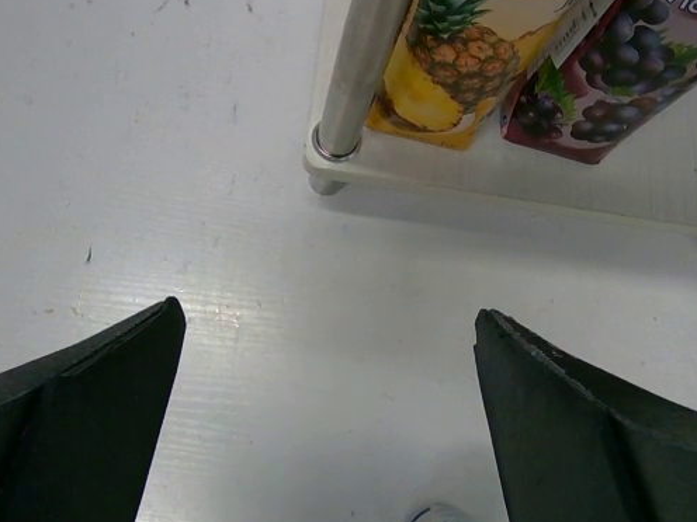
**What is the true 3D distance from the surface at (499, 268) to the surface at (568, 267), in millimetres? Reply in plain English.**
From the surface at (499, 268) to the surface at (568, 267) it is 55 mm.

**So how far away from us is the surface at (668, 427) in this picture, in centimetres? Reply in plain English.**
From the viewpoint of this photo, the surface at (668, 427) is 7.2 cm away.

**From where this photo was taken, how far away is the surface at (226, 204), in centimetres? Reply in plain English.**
The estimated depth of the surface at (226, 204) from the camera is 38.5 cm.

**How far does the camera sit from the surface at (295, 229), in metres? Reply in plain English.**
In this image, the depth of the surface at (295, 229) is roughly 0.389 m.

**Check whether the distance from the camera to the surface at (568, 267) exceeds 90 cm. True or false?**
False.

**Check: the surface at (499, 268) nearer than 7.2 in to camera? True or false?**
False.

